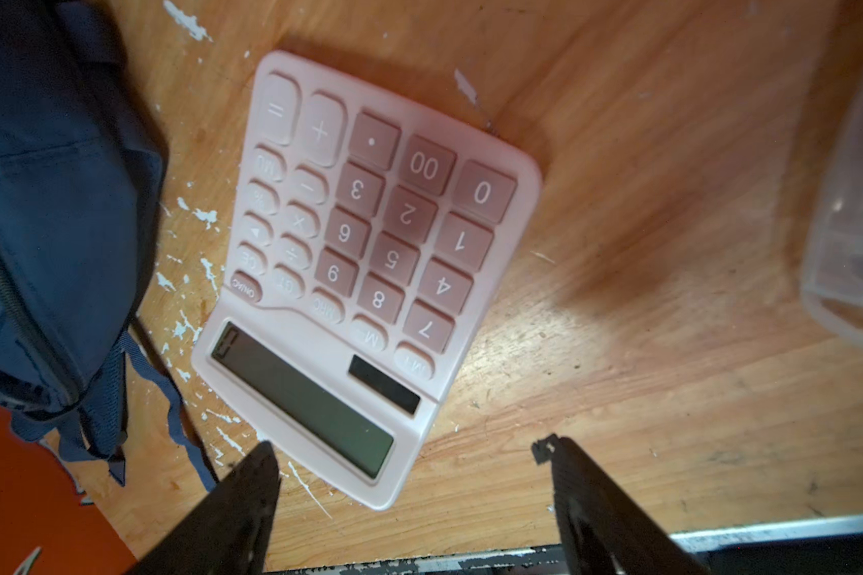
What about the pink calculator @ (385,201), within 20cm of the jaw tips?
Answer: yes
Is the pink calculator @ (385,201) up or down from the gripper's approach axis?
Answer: up
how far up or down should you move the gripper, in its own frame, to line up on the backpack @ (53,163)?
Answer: 5.3cm up
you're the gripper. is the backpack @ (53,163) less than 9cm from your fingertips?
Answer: no
